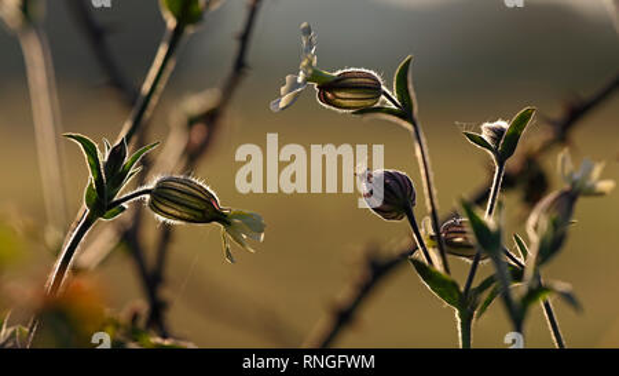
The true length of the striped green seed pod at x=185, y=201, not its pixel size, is 0.019 m.
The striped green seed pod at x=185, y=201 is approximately 0.010 m in width.
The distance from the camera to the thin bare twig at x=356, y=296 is 0.406 m.
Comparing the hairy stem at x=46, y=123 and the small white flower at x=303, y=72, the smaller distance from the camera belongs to the small white flower.
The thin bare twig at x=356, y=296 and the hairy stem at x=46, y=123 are 0.129 m apart.
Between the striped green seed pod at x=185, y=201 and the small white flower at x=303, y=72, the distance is 0.042 m.
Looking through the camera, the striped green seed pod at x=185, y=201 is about 0.294 m away.
